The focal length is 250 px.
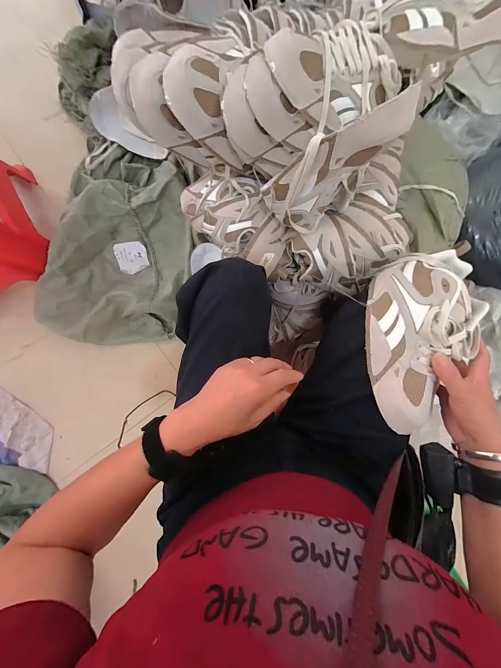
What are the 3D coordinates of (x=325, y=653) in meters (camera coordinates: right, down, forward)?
(0.040, 0.169, 0.130)

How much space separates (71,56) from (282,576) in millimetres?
1127

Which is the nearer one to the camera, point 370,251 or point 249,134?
point 249,134

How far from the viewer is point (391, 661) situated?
0.132 m

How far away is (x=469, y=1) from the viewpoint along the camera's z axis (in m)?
0.307

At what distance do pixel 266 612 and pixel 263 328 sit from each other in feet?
0.914

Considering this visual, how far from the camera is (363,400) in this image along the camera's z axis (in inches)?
14.56

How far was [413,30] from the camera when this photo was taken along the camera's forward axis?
0.334m

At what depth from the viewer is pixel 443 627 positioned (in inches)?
5.71

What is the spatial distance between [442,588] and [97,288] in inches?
34.90

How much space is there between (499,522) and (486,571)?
53mm

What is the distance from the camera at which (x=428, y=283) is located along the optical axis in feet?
1.033

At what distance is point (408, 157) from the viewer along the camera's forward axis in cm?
57.7

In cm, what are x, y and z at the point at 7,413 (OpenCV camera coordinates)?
(-70.5, 23.0, 71.2)

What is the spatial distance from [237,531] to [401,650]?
107 mm

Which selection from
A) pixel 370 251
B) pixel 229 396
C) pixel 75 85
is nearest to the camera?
pixel 229 396

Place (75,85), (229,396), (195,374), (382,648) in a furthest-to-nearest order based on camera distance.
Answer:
(75,85)
(195,374)
(229,396)
(382,648)

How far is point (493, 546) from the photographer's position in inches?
10.41

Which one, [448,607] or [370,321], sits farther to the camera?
[370,321]

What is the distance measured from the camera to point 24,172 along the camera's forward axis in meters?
0.747

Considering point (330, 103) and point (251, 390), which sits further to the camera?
point (330, 103)

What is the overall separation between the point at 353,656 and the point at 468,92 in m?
1.076

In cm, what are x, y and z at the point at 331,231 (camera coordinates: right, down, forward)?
(13.8, -17.4, 41.6)
